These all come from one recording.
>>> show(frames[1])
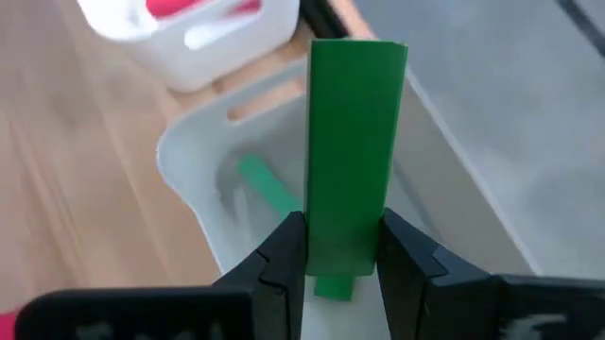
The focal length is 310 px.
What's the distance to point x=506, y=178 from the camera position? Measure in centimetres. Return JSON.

{"answer_cm": 119.2}

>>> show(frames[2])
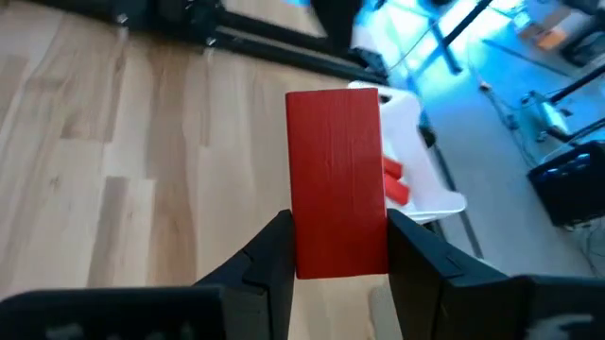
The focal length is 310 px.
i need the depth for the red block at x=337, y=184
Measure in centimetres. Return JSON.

{"answer_cm": 10.1}

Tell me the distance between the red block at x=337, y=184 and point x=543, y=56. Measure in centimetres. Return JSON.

{"answer_cm": 515.9}

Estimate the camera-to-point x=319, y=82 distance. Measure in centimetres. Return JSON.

{"answer_cm": 52.5}

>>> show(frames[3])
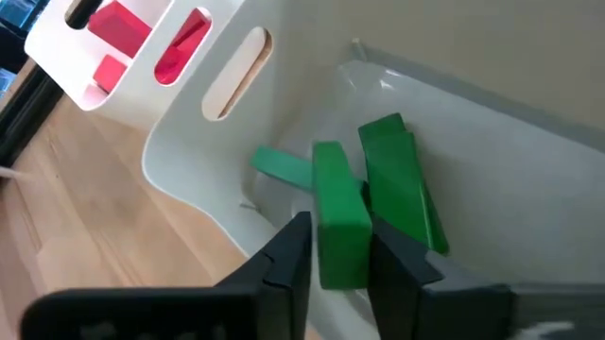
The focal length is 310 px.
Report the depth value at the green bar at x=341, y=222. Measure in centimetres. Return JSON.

{"answer_cm": 8.3}

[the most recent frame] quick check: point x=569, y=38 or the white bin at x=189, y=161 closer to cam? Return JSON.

{"answer": "point x=569, y=38"}

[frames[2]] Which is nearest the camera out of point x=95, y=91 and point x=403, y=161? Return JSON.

{"answer": "point x=95, y=91"}

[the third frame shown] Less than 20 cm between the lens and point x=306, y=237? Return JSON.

{"answer": true}

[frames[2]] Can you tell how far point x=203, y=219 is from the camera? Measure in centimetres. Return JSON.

{"answer_cm": 32.4}

